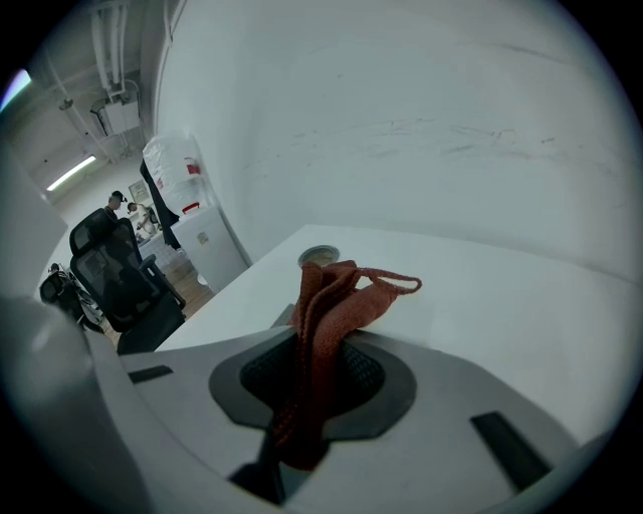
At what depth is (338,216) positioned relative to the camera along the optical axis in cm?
34.5

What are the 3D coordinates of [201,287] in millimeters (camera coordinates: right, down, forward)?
(-1510, 443, 1607)

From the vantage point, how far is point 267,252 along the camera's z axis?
2.234 feet

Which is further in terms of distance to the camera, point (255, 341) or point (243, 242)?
point (243, 242)

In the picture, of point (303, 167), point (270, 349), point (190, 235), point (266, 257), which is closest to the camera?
point (270, 349)

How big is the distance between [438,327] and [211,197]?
106.7 cm

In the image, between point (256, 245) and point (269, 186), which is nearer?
point (269, 186)

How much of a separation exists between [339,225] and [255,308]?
0.255 metres

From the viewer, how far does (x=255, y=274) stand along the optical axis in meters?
0.243

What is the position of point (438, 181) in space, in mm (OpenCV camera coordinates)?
(186, -113, 192)

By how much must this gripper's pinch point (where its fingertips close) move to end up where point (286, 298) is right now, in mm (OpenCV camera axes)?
(-36, 6, 80)

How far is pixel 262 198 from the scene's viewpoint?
19.05 inches

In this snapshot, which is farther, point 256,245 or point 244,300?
point 256,245

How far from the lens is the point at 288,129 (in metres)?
0.289

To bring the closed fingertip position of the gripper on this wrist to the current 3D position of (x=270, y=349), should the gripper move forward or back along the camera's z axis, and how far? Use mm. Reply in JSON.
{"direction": "back", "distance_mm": 39}

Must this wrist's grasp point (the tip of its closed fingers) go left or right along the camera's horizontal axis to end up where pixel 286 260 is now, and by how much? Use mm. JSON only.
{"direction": "left", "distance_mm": 52}

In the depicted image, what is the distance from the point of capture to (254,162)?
413mm

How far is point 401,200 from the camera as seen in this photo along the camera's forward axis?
245 mm

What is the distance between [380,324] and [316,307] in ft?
0.255

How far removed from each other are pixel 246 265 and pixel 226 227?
0.294m

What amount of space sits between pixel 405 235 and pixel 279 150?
35.3cm

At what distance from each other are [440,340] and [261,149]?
1.745ft

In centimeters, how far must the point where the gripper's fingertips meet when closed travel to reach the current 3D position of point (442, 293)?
14.3

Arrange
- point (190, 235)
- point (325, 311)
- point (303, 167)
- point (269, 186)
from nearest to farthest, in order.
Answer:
point (325, 311) < point (303, 167) < point (269, 186) < point (190, 235)

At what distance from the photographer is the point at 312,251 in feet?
0.856

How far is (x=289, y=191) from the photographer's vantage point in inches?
15.49

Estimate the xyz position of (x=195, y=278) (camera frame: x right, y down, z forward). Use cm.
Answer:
(-179.6, 37.3, 179.8)
